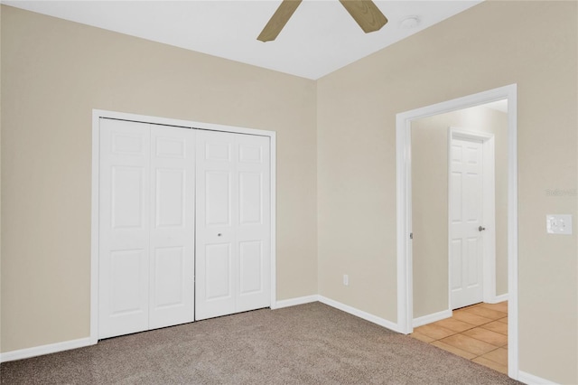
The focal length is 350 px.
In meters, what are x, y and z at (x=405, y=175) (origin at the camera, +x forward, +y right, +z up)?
(3.38, 1.14, 0.16)

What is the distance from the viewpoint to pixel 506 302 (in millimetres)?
4469

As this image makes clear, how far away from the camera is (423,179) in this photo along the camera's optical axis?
3.70 metres

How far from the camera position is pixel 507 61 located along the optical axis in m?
2.57

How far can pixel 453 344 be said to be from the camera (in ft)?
10.2

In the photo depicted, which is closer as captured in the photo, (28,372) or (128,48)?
(28,372)

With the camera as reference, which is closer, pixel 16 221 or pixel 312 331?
pixel 16 221

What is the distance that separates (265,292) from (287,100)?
2.35m

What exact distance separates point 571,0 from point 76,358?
14.5 feet

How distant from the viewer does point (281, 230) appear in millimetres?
4223

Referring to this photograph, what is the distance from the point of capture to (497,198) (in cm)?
458

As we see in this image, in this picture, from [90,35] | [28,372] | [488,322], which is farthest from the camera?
[488,322]

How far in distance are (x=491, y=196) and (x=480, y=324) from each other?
1.72m

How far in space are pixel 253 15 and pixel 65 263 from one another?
267 cm

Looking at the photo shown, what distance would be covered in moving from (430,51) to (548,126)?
1243mm

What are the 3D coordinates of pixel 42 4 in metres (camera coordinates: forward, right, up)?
(2.81, -2.00, 1.52)

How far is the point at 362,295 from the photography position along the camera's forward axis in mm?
3818

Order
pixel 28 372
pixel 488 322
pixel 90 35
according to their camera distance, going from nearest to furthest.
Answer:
pixel 28 372, pixel 90 35, pixel 488 322

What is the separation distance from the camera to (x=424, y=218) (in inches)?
146

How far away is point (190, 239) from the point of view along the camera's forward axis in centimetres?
363

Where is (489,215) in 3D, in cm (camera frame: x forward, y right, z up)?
(451, 261, -30)

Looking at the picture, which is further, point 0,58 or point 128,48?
point 128,48

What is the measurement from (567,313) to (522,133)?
123 centimetres
